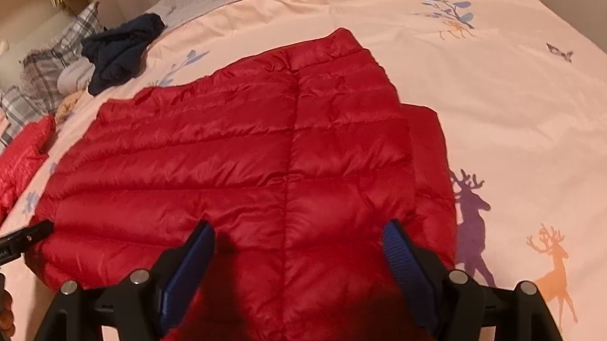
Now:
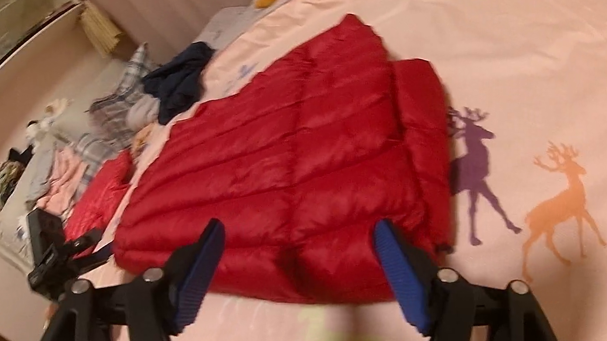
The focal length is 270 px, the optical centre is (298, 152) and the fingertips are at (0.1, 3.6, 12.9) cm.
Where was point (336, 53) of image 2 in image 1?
[328, 72]
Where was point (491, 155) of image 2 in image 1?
[486, 228]
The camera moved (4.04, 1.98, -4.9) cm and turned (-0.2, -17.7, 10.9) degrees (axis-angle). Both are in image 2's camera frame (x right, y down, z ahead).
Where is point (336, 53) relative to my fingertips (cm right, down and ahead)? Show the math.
Same point in image 1: (328, 72)
Lens distortion: small
Without the rotation = (328, 72) rotated by (0.2, 17.7, -10.9) degrees = (400, 52)
Parallax in x = 400 - 336 = 64 px
Pixels from centre = 400 - 298 = 102 px
Depth = (focal length · move right - pixels from centre · move ahead) / parallax = (270 · 4.04 - 102 · (-4.9)) / 64 = (1090.8 - (-499.8)) / 64 = 1590.6 / 64 = 24.9 cm
Right of the camera ≈ 3.6 cm
Down from the camera ≈ -9.7 cm
From the fingertips = (right, down, depth) - fingertips = (3.6, -9.7, 24.9) - (0.1, 3.6, 12.9) = (3.5, -13.3, 12.0) cm
Is that point where the fingertips would close? no
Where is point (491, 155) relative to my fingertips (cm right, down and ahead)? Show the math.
Same point in image 1: (486, 228)
Lens distortion: too large to triangulate
Estimated depth ≈ 14.3 cm
Right of the camera ≈ 12.6 cm
Down from the camera ≈ 0.1 cm
From the fingertips = (right, down, depth) - fingertips = (12.6, 0.1, 14.3) - (0.1, 3.6, 12.9) = (12.5, -3.5, 1.4) cm
Is that point where the fingertips would close? no
